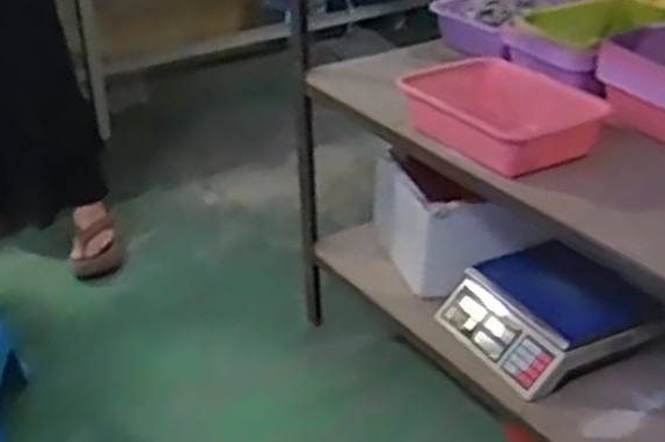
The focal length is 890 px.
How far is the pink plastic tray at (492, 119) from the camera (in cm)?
135.6
